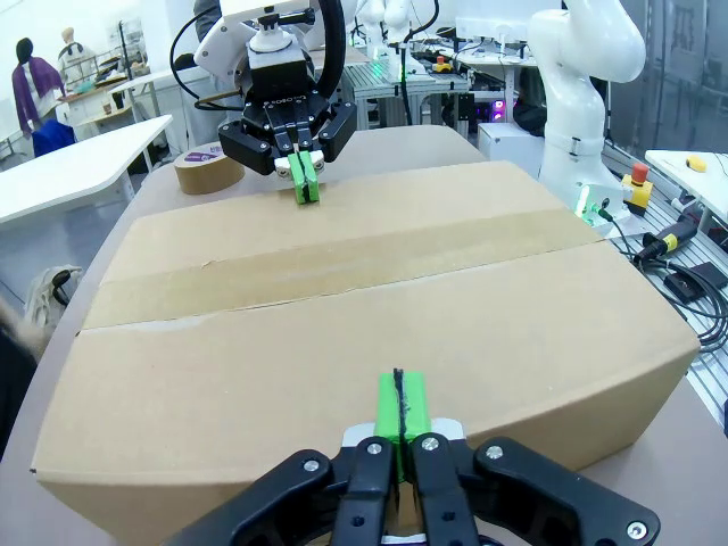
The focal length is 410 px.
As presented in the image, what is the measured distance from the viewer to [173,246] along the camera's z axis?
0.899ft

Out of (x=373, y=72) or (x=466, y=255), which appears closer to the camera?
(x=466, y=255)

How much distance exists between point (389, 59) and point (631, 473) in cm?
243.5

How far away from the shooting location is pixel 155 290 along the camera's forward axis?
23.5cm

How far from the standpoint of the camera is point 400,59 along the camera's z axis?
2.146m

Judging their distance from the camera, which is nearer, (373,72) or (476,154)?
(476,154)

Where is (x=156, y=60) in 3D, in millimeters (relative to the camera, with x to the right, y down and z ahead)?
(-1825, -1934, 2994)

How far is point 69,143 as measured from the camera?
2.803 m

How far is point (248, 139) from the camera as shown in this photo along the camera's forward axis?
0.319 meters

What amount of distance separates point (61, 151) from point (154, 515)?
146.2 cm

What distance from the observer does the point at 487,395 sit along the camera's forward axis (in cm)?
15.1

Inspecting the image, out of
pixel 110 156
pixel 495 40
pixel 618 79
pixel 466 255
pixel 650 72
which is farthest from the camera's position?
pixel 650 72

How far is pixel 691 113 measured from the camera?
2234 mm

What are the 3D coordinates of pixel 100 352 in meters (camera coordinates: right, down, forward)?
(-0.142, 0.040, 0.191)

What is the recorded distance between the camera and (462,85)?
1905 millimetres

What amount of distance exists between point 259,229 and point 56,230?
3289 millimetres

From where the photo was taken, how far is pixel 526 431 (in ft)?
0.487

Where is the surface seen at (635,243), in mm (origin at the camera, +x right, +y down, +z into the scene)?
(512, -64, 652)

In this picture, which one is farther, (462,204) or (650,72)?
(650,72)

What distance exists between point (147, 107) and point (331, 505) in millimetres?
3794

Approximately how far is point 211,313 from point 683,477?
1.086 ft

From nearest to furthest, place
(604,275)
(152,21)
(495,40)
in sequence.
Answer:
(604,275), (495,40), (152,21)

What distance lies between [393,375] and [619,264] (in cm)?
16.0
